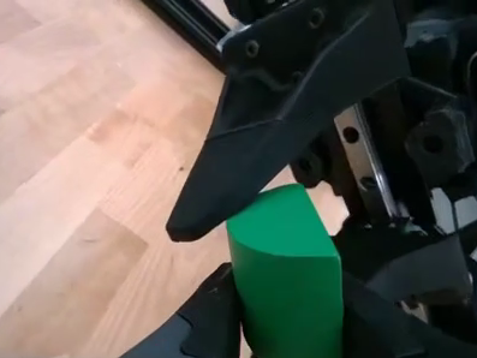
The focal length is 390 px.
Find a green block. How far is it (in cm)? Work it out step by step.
Location: (287, 282)
Edges: (239, 293), (341, 273)
Apparent span = √((341 − 239)² + (293 − 273)²) = 104 px
Actual span ≈ 2.3 cm
Distance from the camera = focal length × actual span / apparent span = 390 × 2.3 / 104 = 8.6 cm
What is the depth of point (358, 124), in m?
0.140
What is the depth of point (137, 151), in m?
0.346
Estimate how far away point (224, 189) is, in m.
0.098
